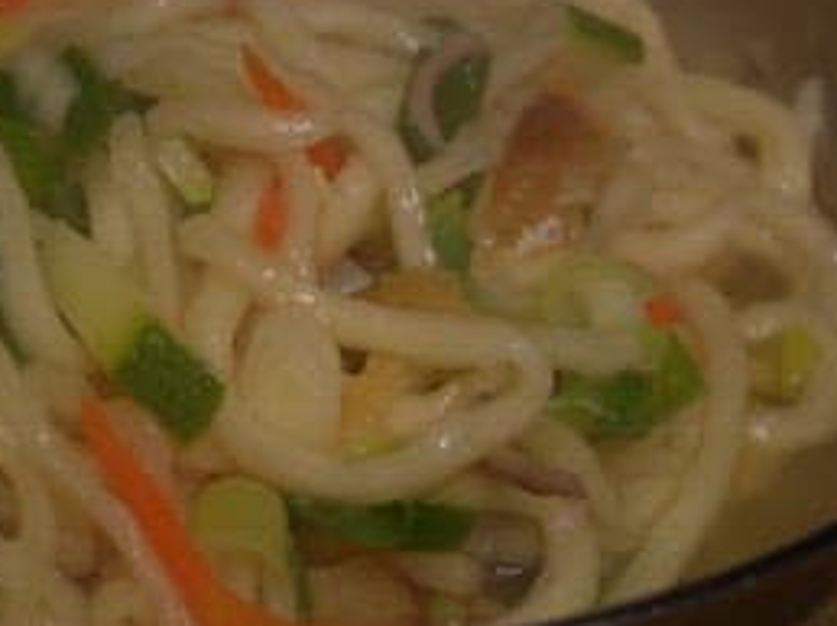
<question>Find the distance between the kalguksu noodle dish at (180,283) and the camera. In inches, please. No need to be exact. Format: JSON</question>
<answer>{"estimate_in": 15}</answer>
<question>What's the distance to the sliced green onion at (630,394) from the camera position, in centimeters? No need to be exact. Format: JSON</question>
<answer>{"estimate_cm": 37}</answer>
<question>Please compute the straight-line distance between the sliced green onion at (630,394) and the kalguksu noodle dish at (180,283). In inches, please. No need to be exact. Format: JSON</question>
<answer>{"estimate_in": 2}</answer>
